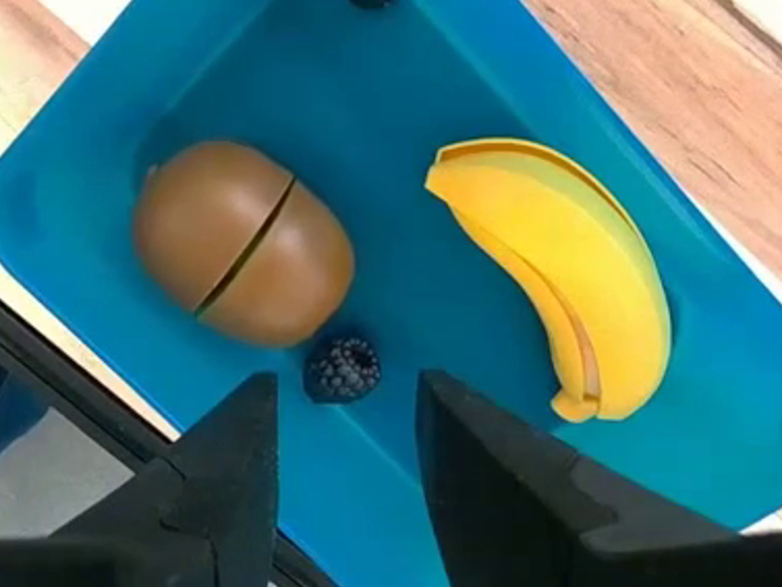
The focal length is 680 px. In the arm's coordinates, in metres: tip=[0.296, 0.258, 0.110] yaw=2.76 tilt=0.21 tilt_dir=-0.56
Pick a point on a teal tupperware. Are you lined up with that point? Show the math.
Teal tupperware: at (237, 52)
Going straight down, the gripper lands at: (399, 228)
Gap right in the picture ≈ -0.051 m
Gap up in the picture ≈ 0.053 m
Picture right, in the arm's axes = (cos(yaw), sin(yaw)) = (cos(2.76), sin(2.76)) = (-0.928, 0.372)
Picture up, in the arm's axes = (-sin(yaw), cos(yaw)) = (-0.372, -0.928)
Move = gap right × picture right + gap up × picture up = -0.051 × (-0.928, 0.372) + 0.053 × (-0.372, -0.928) = (0.028, -0.068) m
Target = tip + move = (0.296, 0.258) + (0.028, -0.068) = (0.324, 0.190) m
Distance to move = √(0.028² + (-0.068)²) = 0.074 m
Lined up (within 0.02 m)? 0.074 ≥ 0.02, so no
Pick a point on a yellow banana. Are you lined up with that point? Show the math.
Yellow banana: at (561, 283)
Going straight down, the gripper lands at: (399, 228)
Gap right in the picture ≈ 0.045 m
Gap up in the picture ≈ -0.006 m
Picture right, in the arm's axes = (cos(yaw), sin(yaw)) = (cos(2.76), sin(2.76)) = (-0.928, 0.372)
Picture up, in the arm's axes = (-sin(yaw), cos(yaw)) = (-0.372, -0.928)
Move = gap right × picture right + gap up × picture up = 0.045 × (-0.928, 0.372) + (-0.006) × (-0.372, -0.928) = (-0.040, 0.022) m
Target = tip + move = (0.296, 0.258) + (-0.040, 0.022) = (0.256, 0.280) m
Distance to move = √((-0.040)² + 0.022²) = 0.046 m
Lined up (within 0.02 m)? 0.046 ≥ 0.02, so no
